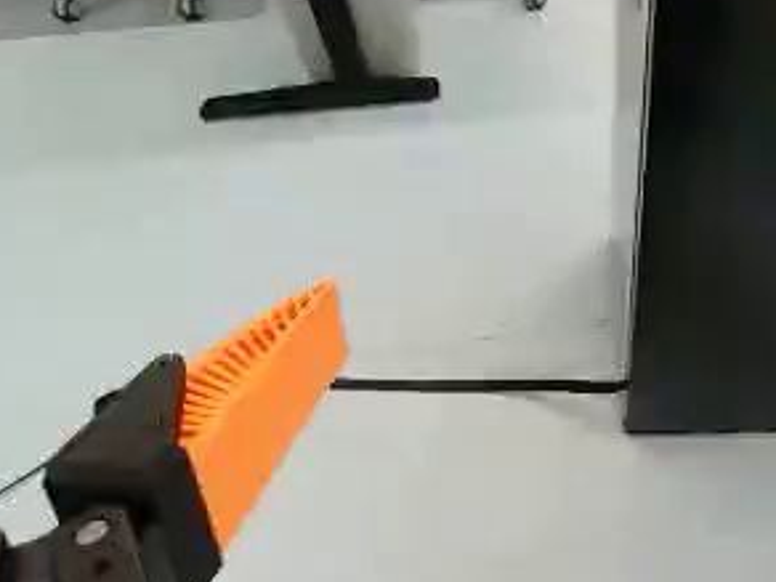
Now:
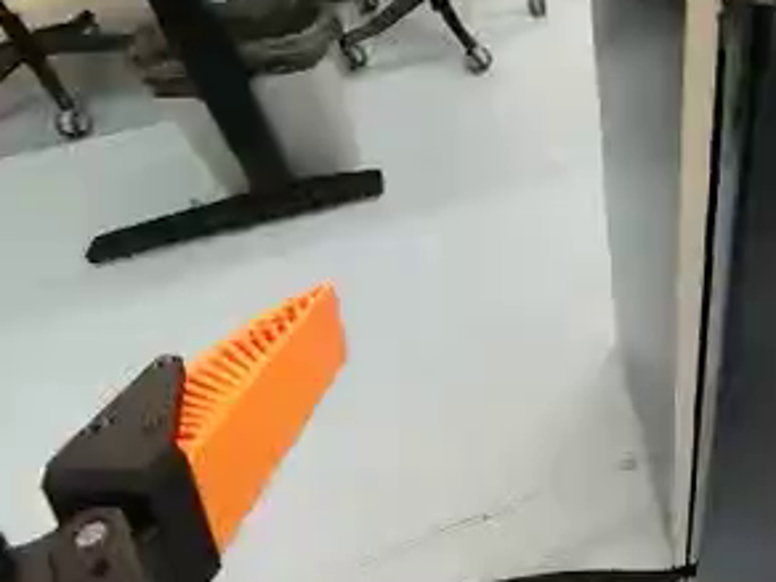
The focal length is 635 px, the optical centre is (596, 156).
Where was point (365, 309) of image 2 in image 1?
[413, 183]
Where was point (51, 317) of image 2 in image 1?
[169, 154]
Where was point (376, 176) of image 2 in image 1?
[433, 83]
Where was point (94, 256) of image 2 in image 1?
[205, 114]
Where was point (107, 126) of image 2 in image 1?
[217, 14]
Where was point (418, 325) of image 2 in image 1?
[453, 201]
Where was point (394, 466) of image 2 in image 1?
[422, 295]
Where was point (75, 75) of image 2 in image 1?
out of view
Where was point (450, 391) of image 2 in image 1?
[472, 251]
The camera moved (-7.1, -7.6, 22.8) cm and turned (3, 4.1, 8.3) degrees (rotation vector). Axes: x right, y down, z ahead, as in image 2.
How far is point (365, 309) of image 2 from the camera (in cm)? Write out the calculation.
Match in image 1: (413, 183)
Lens distortion: small
Corrected for the turn = (413, 183) rotated by (-3, -4.1, -8.3) degrees = (370, 248)
Disparity in y = 248 - 309 = -61 px
Pixels from centre = 248 - 156 = 92 px
Depth = (focal length * move down - pixels from centre * move ahead) / disparity = (635 * (-7.6) - 92 * 22.8) / (-61) = (-4826 - 2097.6) / (-61) = -6923.6 / (-61) = 113.5 cm
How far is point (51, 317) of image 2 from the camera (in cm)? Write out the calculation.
Match in image 1: (169, 154)
Lens distortion: too large to triangulate
Depth by eye ≈ 115.9 cm
